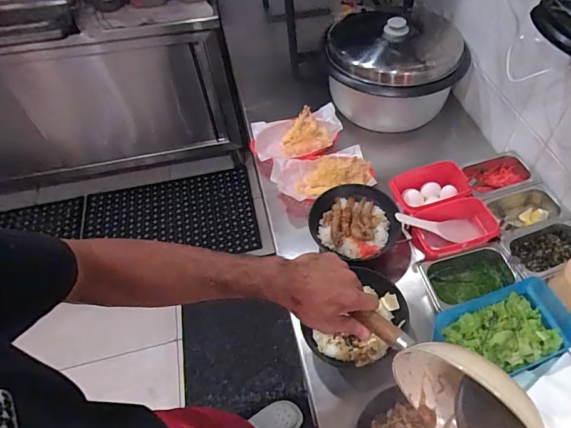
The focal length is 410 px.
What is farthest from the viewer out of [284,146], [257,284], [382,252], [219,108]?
[219,108]

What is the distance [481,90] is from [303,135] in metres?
0.490

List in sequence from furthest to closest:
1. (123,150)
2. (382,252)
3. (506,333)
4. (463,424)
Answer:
(123,150)
(382,252)
(506,333)
(463,424)

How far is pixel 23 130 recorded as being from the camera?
1.949 metres

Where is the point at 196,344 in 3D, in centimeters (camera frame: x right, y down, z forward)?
(-32.6, 49.0, 161.6)

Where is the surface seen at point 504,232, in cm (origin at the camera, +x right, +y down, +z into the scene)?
(43.1, 3.6, 76.3)

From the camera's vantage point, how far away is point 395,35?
0.972 metres

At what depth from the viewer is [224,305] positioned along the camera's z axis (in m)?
1.653

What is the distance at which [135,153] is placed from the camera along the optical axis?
2.137 m

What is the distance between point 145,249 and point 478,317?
1.755 ft

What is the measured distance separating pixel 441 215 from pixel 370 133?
367 mm

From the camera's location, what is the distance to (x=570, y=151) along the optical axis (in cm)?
76.4

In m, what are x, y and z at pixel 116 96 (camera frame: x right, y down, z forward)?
(-0.726, -0.518, 1.911)

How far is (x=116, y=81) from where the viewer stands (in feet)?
5.964

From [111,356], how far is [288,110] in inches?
43.28

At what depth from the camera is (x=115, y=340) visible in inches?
64.19

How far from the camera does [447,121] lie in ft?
3.850

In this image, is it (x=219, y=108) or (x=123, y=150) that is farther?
(x=123, y=150)

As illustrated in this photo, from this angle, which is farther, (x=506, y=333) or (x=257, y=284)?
(x=506, y=333)

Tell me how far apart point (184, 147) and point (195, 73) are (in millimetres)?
465

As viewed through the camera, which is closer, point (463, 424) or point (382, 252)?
point (463, 424)

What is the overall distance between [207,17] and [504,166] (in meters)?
1.149

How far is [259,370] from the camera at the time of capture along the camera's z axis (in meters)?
1.531
